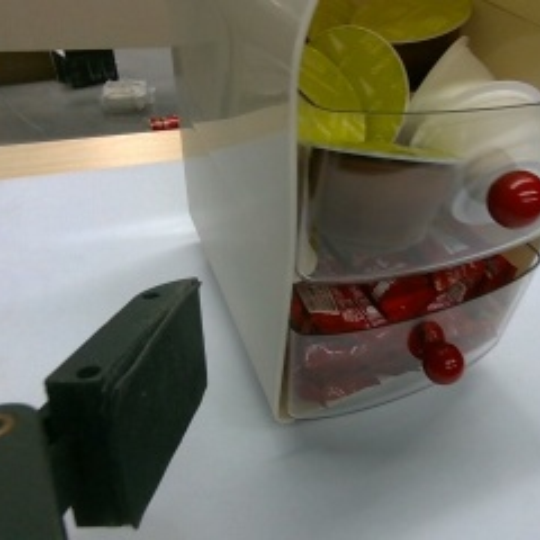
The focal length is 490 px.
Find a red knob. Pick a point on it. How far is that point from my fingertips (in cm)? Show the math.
Where the fingertips would meet: at (388, 298), depth ≈ 11.2 cm
Red knob: at (516, 199), depth ≈ 13.9 cm
Forward = object depth - fingertip depth = 13.9 - 11.2 = 2.7 cm
Right of the fingertips ≈ 3.9 cm
Down from the fingertips ≈ -2.7 cm
Distance = √(forward² + right² + down²) = √(2.7² + 3.9² + (-2.7)²) = 5.5 cm
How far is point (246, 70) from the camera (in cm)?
14.1
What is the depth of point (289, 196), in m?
0.13
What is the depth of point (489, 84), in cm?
16.8
